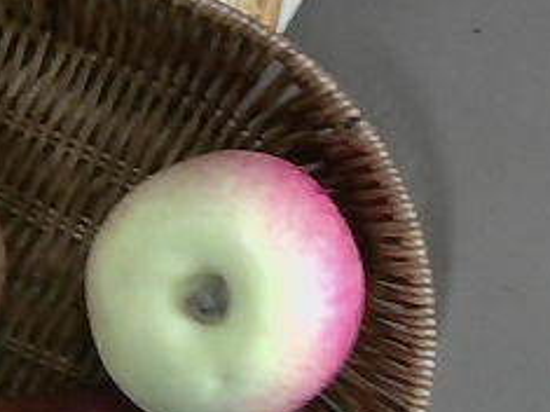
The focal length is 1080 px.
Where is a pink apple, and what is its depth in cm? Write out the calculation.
Pixel: (223, 275)
Opposite edges: (95, 335), (357, 248)
Size in pixels = sqrt((357 - 95)**2 + (335 - 248)**2) = 276 px
Real size ~ 7.7 cm
Distance = focal length * real size / size in pixels = 1080 * 7.7 / 276 = 30.1 cm
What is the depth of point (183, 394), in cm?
29.7
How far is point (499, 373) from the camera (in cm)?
38.0
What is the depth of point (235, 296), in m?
0.296
